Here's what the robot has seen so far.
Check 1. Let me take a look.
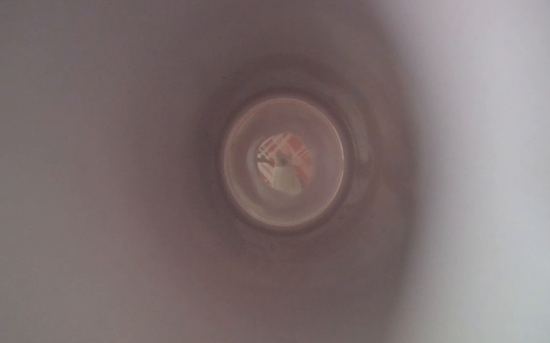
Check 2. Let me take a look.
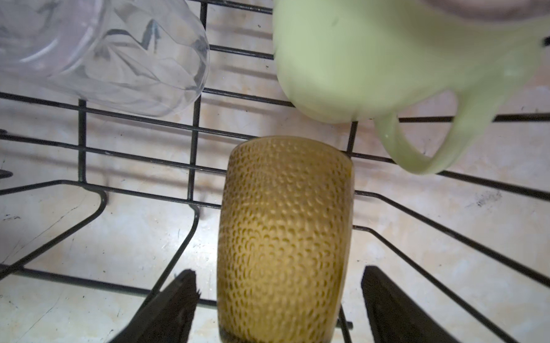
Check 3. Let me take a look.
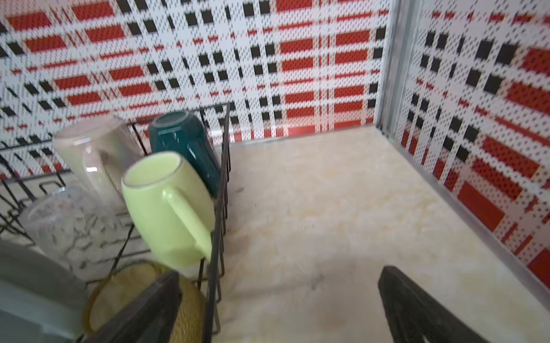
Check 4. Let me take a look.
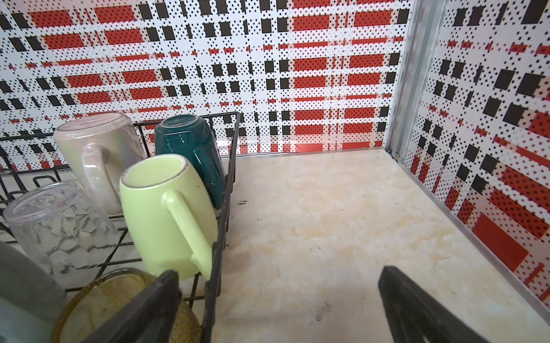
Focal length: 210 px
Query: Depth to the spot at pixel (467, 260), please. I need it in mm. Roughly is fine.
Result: 236
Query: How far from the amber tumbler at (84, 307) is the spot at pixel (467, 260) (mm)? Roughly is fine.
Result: 355
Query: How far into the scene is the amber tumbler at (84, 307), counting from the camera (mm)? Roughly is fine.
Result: 130
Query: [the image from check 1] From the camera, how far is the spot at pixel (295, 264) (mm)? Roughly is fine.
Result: 94
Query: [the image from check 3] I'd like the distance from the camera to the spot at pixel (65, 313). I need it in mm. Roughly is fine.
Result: 188
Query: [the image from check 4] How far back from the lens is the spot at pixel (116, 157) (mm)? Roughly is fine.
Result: 278
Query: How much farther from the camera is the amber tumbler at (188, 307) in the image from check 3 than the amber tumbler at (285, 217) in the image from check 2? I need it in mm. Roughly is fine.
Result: 87
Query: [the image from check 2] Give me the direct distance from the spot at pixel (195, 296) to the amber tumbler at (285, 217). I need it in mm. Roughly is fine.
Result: 57
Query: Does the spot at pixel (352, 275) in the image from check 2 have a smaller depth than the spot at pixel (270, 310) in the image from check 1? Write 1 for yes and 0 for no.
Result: 0
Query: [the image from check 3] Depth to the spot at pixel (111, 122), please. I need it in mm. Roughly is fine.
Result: 289
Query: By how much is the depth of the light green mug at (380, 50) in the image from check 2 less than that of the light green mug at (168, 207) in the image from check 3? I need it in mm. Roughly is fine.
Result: 151
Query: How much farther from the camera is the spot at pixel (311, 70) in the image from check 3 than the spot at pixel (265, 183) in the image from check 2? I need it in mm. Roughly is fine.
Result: 370
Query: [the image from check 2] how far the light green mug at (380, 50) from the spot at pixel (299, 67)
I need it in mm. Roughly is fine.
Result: 39
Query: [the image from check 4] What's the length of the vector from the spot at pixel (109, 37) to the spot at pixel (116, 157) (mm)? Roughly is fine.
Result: 279
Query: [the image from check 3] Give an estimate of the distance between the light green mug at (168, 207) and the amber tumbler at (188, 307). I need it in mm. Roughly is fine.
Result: 82
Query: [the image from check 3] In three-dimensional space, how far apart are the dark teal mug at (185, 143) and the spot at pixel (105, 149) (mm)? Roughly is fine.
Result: 111
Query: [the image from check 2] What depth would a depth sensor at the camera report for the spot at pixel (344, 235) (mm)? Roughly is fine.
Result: 87
